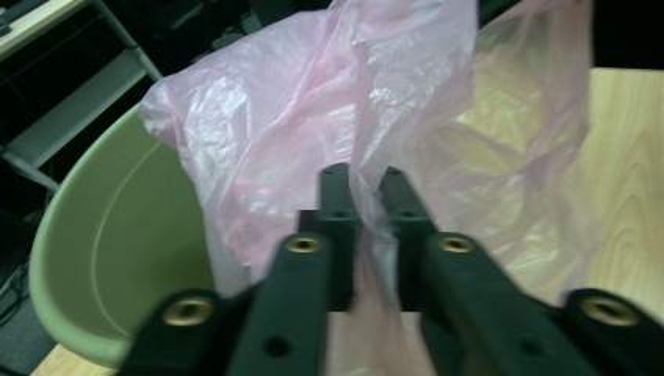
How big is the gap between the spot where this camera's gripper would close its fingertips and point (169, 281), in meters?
0.208

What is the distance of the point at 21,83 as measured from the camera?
1494mm

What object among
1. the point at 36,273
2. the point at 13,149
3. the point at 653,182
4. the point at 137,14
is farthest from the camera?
the point at 137,14

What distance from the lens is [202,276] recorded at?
29.1cm

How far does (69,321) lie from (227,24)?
2.207 metres

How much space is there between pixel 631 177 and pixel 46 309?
1.452 feet

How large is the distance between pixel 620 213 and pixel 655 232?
26 mm

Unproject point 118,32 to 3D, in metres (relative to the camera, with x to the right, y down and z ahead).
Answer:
(-1.055, -0.770, 1.663)

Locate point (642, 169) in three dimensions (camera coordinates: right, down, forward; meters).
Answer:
(0.289, -0.017, 0.314)

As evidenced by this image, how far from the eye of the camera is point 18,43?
1.096 metres

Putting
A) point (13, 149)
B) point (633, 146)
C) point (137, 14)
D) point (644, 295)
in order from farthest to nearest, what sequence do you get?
point (137, 14) > point (13, 149) > point (633, 146) > point (644, 295)

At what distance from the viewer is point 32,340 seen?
125.4 cm

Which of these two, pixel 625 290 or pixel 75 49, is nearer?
pixel 625 290

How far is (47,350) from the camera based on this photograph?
1209 mm

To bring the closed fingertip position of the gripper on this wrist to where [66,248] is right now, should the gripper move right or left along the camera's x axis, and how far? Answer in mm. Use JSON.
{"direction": "left", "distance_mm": 162}

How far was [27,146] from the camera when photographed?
1497 mm

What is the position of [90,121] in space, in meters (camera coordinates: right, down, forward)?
(-1.213, -0.335, 1.690)

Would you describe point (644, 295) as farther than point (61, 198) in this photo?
Yes

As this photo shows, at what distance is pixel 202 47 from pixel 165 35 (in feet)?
1.455

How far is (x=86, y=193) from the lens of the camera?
220 mm

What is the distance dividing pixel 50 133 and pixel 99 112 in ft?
0.786

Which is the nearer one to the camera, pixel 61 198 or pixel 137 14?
pixel 61 198

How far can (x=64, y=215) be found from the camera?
0.203 metres

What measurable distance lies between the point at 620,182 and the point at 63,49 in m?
2.100

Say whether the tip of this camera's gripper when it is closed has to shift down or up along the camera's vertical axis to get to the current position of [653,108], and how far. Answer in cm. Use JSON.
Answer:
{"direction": "up", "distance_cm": 8.9}

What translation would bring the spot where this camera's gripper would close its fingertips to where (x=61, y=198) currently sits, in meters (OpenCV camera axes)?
(-0.175, -0.001, 0.093)

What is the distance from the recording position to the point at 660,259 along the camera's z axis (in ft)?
0.872
